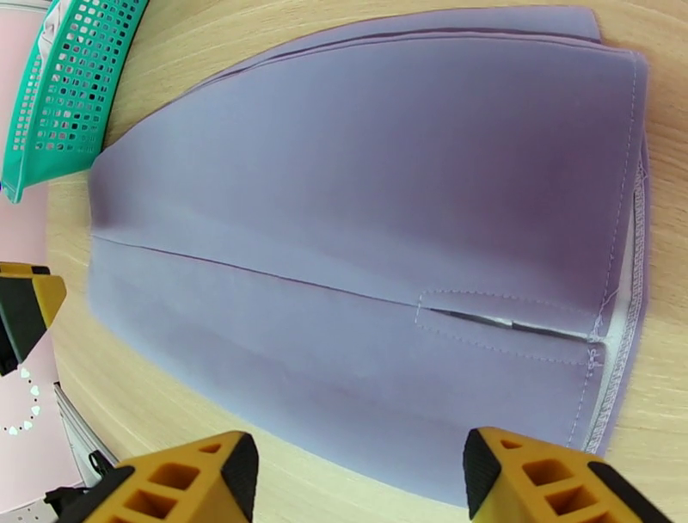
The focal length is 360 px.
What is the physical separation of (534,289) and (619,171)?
0.219 ft

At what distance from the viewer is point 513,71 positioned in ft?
0.435

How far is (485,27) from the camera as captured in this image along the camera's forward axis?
0.439 ft

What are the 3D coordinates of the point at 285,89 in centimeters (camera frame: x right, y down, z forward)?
(-4.0, -10.3, 18.3)

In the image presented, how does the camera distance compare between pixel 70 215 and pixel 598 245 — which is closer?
pixel 598 245

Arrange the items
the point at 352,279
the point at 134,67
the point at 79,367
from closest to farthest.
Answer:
the point at 352,279, the point at 134,67, the point at 79,367

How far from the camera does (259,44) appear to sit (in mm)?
189

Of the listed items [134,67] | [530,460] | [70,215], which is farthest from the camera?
[70,215]

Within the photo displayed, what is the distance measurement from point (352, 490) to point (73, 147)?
0.380m

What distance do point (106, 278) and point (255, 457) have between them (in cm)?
29.8

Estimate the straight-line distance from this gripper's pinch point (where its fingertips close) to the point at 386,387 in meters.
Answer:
0.086

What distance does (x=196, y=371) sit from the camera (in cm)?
23.6

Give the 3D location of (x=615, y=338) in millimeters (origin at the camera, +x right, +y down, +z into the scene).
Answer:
(114, 29, 125)

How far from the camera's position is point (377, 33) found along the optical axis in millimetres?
157

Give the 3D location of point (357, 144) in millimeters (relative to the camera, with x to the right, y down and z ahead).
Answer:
(1, -62, 169)

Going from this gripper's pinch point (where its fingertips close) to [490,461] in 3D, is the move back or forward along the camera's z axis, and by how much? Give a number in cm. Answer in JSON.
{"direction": "back", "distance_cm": 1.8}

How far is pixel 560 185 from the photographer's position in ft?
0.431

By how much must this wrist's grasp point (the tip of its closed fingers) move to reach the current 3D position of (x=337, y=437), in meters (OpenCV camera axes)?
(-0.013, 0.045, 0.101)

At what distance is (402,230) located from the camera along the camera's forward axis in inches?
6.45

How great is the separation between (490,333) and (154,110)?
0.291 meters

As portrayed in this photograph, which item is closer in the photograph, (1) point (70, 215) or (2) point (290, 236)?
(2) point (290, 236)

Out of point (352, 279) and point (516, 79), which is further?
point (352, 279)

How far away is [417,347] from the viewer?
16.6 centimetres

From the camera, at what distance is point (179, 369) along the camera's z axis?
246mm

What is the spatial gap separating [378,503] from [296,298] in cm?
13.4

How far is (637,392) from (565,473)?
0.105 m

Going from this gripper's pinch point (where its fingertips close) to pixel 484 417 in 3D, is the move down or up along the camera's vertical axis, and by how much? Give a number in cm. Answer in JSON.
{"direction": "down", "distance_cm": 2.0}
